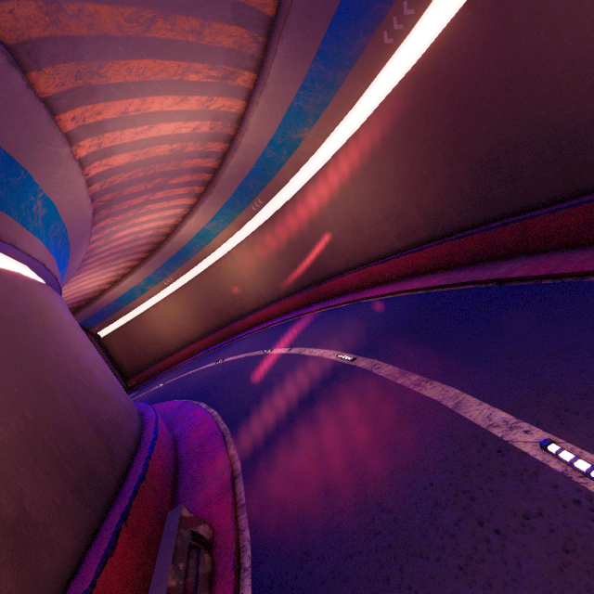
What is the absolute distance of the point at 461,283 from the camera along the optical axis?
11.0m

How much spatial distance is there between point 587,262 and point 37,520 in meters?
12.8

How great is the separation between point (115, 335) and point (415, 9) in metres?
41.4

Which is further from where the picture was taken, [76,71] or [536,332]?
[76,71]

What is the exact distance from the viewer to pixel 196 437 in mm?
11039

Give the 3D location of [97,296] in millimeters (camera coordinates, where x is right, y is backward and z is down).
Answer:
(-22246, -33188, -52)

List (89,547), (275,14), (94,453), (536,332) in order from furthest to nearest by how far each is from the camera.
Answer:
(275,14) > (94,453) > (536,332) > (89,547)

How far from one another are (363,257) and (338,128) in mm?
7228

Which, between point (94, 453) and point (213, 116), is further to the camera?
point (213, 116)

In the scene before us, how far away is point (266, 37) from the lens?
437 inches

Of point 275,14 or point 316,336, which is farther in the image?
point 316,336

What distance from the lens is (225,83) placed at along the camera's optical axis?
1277 centimetres

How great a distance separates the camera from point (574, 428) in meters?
4.15

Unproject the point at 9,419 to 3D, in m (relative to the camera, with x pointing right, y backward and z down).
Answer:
(-5.19, -5.37, 2.21)

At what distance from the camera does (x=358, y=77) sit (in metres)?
12.0

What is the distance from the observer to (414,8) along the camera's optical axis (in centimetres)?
915

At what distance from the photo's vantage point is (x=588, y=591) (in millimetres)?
2740

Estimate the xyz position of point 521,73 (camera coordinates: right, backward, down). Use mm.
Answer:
(6126, -8117, -6101)

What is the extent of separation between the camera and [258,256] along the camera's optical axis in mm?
26188

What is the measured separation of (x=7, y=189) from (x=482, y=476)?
1319cm

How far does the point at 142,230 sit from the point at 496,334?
24718mm

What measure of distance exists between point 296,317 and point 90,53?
17.8 m

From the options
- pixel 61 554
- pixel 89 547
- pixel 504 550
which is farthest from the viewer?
pixel 89 547
